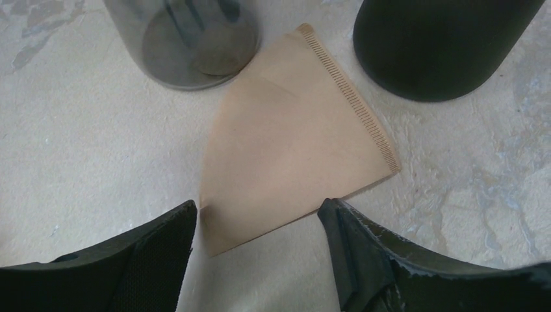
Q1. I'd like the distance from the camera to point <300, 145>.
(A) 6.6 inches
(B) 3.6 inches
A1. (A)

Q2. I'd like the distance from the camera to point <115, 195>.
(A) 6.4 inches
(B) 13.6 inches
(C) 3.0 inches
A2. (A)

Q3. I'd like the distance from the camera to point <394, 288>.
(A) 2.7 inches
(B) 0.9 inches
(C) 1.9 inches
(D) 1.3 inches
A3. (A)

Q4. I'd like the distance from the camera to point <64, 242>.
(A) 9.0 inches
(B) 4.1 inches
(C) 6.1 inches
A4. (C)

